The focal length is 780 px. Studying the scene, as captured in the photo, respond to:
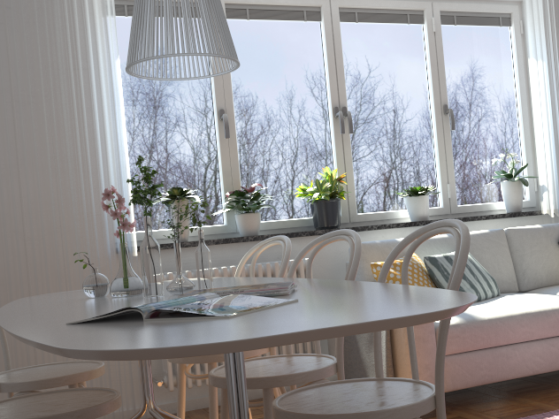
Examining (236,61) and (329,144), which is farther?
(329,144)

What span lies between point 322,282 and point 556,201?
346 cm

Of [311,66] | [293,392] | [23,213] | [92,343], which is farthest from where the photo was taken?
[311,66]

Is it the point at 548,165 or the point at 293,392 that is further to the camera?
the point at 548,165

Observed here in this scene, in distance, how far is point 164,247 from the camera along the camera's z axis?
4.36m

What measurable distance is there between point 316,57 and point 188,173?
3.72 ft

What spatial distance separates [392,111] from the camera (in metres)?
5.21

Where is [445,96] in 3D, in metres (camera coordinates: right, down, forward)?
(1.13, -0.77, 5.31)

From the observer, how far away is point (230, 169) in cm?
477

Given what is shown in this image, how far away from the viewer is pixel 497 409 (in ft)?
12.0

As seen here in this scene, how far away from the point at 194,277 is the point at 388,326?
10.2ft

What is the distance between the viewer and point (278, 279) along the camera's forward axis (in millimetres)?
2605

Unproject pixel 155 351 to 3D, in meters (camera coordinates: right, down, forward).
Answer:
(-0.18, 0.20, 1.13)

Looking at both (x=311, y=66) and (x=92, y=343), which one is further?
(x=311, y=66)

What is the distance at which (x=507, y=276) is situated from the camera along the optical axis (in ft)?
15.3

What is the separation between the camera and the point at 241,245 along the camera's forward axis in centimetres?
454

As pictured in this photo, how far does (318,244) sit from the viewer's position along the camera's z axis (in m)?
2.69

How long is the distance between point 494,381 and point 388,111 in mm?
2111

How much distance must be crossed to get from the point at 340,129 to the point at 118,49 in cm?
149

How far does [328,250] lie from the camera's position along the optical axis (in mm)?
4718

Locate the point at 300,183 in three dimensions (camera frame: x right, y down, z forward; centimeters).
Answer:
(13, -16, 496)

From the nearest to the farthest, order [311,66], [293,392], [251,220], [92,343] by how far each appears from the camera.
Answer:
[92,343], [293,392], [251,220], [311,66]

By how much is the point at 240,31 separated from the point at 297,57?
15.6 inches
